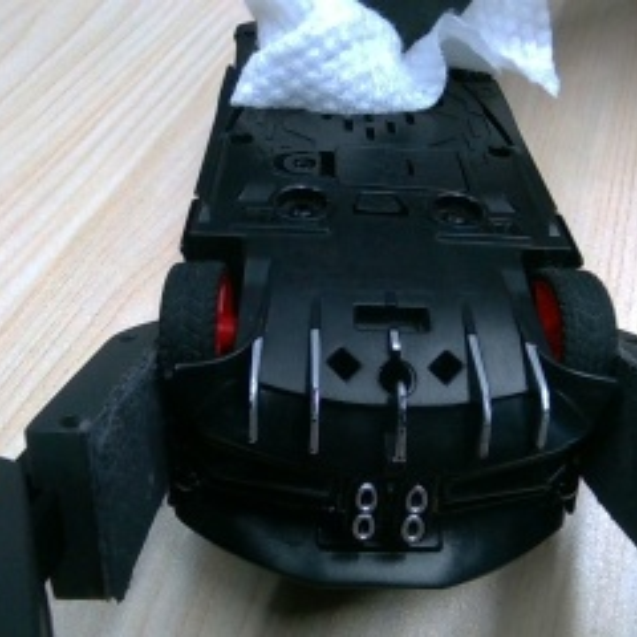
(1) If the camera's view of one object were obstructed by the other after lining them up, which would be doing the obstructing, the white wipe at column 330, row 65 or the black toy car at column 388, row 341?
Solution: the black toy car
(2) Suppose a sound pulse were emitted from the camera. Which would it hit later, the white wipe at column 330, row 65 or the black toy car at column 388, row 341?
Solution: the white wipe
